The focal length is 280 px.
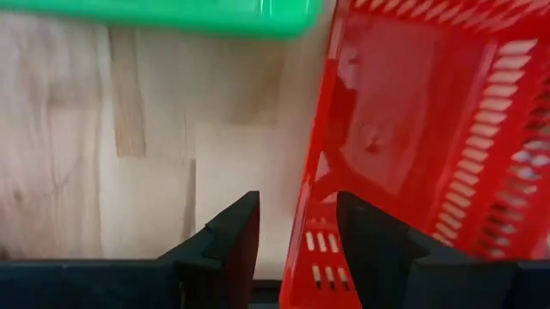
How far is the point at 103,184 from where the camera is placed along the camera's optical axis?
15.5 centimetres

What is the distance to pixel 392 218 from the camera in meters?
0.080

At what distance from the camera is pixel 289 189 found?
0.554 ft

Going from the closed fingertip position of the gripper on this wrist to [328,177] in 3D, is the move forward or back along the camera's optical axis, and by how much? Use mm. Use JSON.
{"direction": "forward", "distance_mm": 59}

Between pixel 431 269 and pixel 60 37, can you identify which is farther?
pixel 60 37

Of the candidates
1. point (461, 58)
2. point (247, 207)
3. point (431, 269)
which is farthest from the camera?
point (461, 58)

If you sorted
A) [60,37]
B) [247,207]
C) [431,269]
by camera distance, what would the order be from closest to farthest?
[431,269], [247,207], [60,37]

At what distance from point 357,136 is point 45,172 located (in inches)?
6.90

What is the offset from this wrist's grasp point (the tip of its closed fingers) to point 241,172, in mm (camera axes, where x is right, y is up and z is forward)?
(-31, 10, 53)

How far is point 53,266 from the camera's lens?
0.034 meters

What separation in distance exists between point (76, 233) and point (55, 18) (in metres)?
0.116

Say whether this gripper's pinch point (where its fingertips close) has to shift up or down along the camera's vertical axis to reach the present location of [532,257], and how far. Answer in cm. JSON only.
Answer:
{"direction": "down", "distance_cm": 2.9}

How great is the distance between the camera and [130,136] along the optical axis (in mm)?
149

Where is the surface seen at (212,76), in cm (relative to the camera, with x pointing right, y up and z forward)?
(-3.4, 4.2, 14.5)

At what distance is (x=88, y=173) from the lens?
152 millimetres

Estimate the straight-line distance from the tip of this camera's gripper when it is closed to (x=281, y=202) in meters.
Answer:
0.063

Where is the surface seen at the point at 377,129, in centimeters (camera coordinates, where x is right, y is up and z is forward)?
(6.0, 1.6, 16.4)

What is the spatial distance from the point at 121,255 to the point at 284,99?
137 millimetres

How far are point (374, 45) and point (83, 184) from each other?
0.583ft

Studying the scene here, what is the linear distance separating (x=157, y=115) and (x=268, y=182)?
72 millimetres

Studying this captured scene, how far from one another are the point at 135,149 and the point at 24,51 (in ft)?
0.222

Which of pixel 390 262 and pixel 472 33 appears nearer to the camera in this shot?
pixel 390 262

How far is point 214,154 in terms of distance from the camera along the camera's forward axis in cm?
15.7

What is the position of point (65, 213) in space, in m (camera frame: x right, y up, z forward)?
(-0.121, -0.032, 0.158)

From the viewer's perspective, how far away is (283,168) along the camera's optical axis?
0.164m

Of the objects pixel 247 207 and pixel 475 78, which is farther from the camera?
pixel 475 78

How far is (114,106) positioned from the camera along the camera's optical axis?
14.3 centimetres
